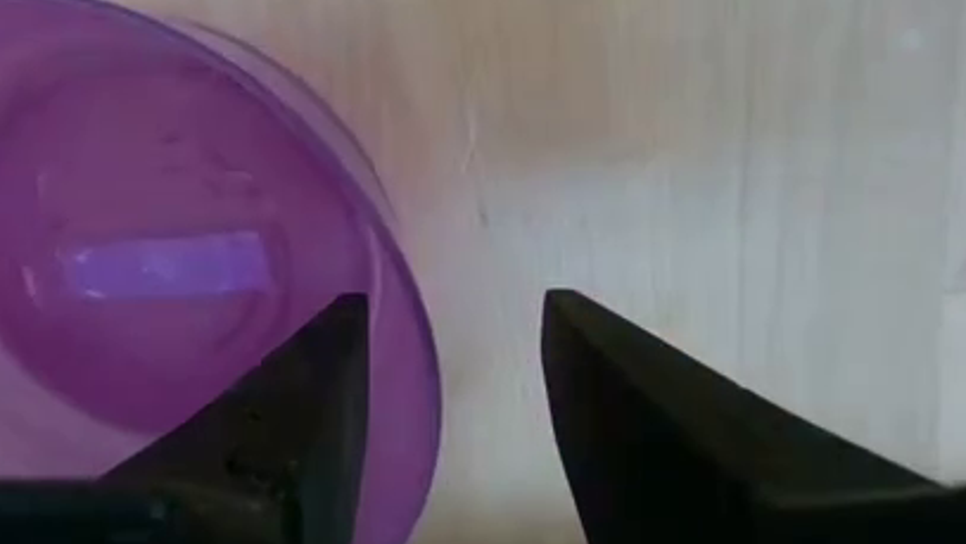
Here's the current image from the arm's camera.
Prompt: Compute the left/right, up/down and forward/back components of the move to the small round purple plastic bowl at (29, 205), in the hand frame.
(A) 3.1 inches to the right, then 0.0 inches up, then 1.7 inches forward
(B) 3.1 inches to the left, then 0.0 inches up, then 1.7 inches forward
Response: B

